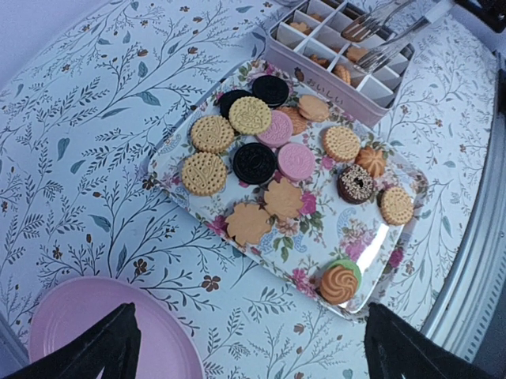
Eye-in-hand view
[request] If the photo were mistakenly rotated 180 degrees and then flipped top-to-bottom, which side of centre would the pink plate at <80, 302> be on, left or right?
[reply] Right.
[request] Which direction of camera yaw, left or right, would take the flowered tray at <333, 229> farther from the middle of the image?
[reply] Left.
